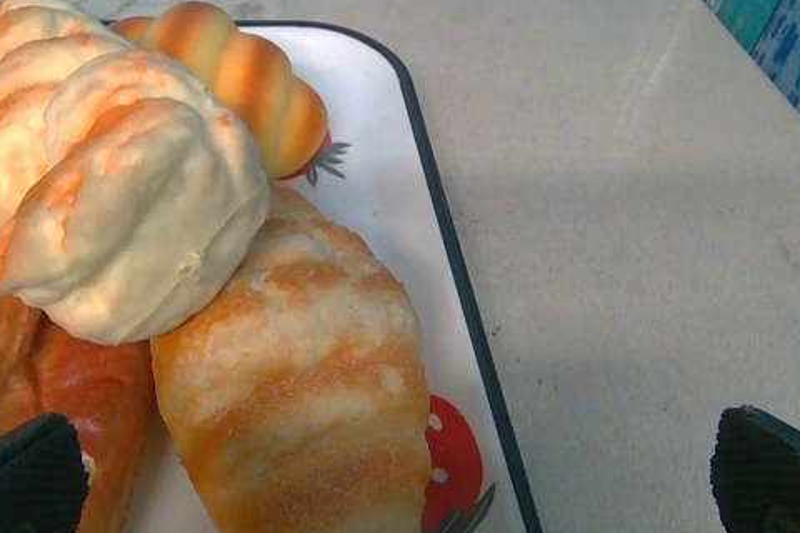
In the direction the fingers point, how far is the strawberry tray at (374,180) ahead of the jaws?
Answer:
Approx. 5.9 in.
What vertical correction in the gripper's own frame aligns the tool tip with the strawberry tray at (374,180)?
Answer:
Down by 1.0 in.
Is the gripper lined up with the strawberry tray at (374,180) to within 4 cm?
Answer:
Yes.
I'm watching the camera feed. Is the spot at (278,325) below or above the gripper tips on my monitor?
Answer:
Above.
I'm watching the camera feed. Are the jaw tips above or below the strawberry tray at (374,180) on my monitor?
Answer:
Below.
